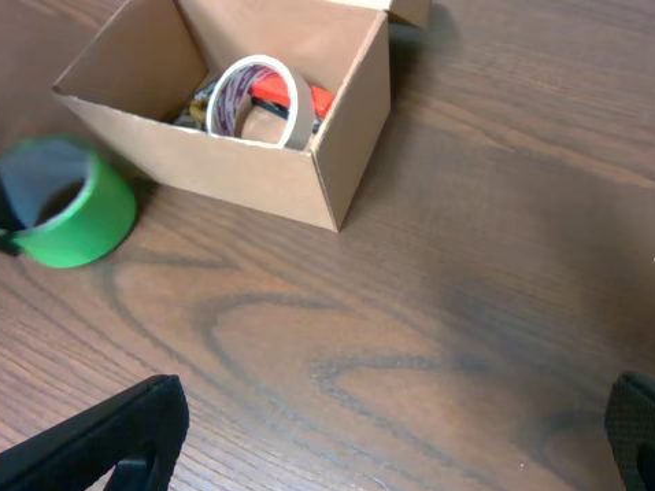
From the wrist camera's view, if the gripper slides left, is it moving away from or toward the green tape roll?
toward
Coming at the green tape roll from the side opposite the gripper: is that from the right or left in the image?
left
